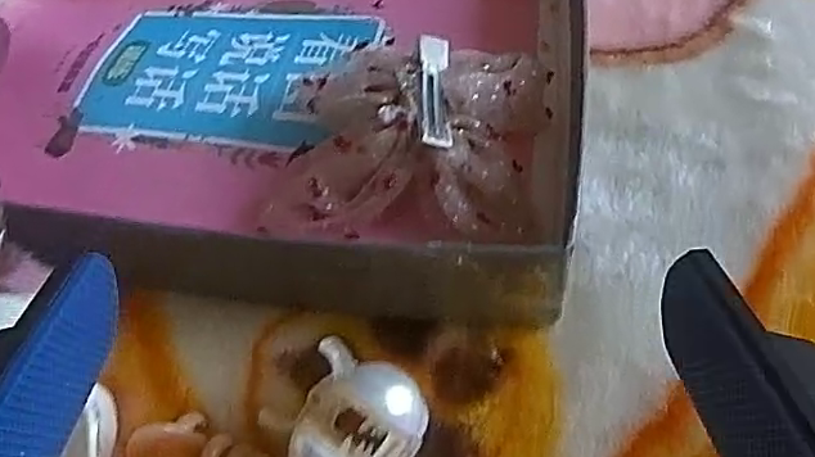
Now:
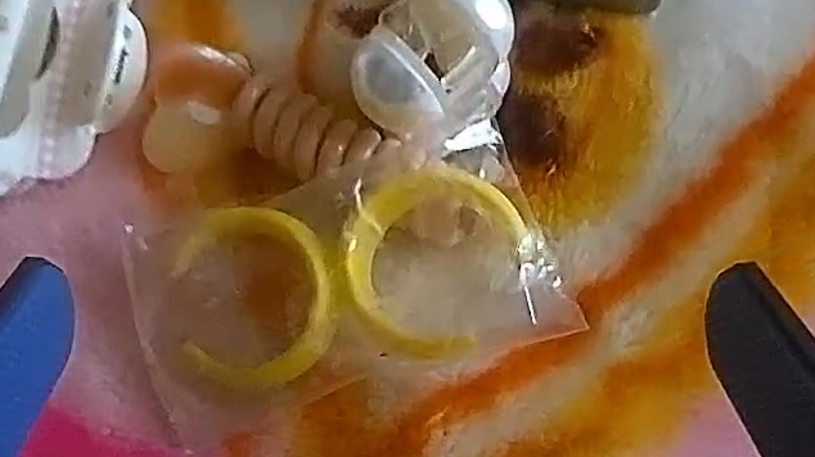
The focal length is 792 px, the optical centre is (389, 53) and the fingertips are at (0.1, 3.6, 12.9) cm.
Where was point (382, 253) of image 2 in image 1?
out of view
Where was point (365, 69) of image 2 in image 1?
[300, 454]
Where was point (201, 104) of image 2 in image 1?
out of view
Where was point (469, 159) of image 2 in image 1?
out of view
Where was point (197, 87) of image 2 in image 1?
out of view
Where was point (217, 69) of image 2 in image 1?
[179, 442]
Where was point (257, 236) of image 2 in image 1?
out of view
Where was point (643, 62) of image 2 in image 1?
[546, 381]
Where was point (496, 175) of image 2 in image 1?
out of view
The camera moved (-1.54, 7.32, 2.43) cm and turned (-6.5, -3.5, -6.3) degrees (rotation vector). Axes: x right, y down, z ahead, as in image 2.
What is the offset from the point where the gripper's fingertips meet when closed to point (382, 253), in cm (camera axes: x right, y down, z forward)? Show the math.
Match in image 1: out of view, so can't triangulate
Depth ≈ 16.6 cm
Right of the camera = (x - centre x) × depth / focal length = (382 - 389) × 16.6 / 792 = -0.1 cm
Down from the camera = (y - centre y) × depth / focal length = (253 - 53) × 16.6 / 792 = 4.2 cm
From the fingertips = (right, down, depth) - fingertips = (-0.1, 4.2, 16.6) - (0.1, 3.6, 12.9) = (-0.2, 0.6, 3.7) cm
If I closed now, would that point be between the fingertips? no
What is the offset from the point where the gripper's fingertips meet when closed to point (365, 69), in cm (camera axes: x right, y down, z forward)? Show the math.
Match in image 1: (300, 454)
Lens distortion: too large to triangulate
Depth ≈ 16.1 cm
Right of the camera = (x - centre x) × depth / focal length = (365 - 389) × 16.1 / 792 = -0.5 cm
Down from the camera = (y - centre y) × depth / focal length = (69 - 53) × 16.1 / 792 = 0.3 cm
From the fingertips = (right, down, depth) - fingertips = (-0.5, 0.3, 16.1) - (0.1, 3.6, 12.9) = (-0.6, -3.3, 3.2) cm
If I closed now, would that point be between the fingertips? no
